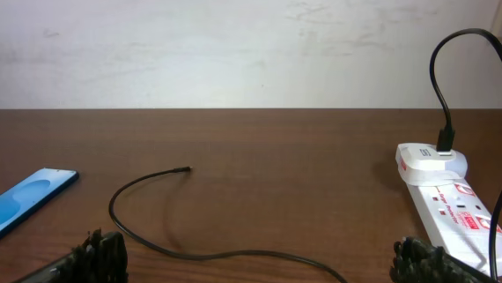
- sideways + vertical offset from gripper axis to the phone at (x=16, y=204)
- 33.4 centimeters left, 16.0 centimeters down
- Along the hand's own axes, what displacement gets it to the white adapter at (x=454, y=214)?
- 19.9 centimeters right, 12.1 centimeters down, 17.0 centimeters forward
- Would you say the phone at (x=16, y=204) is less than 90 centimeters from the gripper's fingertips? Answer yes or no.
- yes
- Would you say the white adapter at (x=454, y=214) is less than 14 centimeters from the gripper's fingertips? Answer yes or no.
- no
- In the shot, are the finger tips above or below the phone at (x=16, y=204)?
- below
